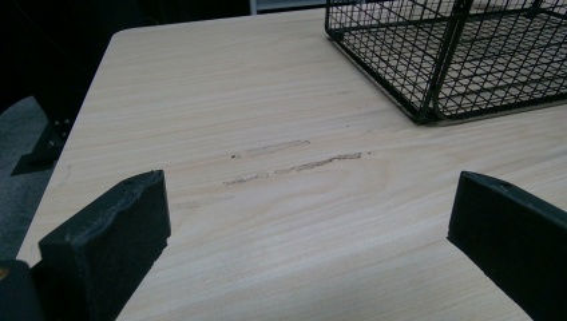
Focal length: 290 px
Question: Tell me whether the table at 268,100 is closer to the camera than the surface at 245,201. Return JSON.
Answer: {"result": false}

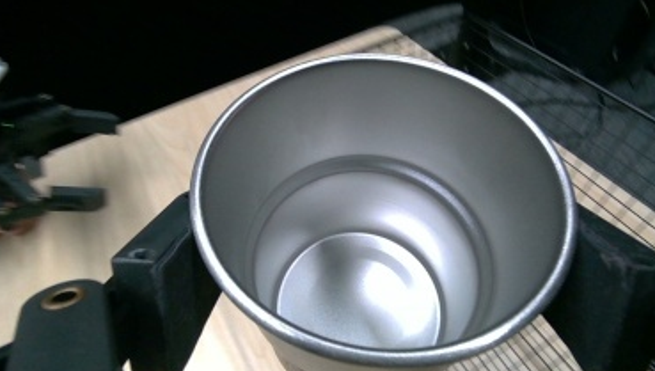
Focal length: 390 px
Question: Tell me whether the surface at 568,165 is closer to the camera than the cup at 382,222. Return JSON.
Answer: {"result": false}

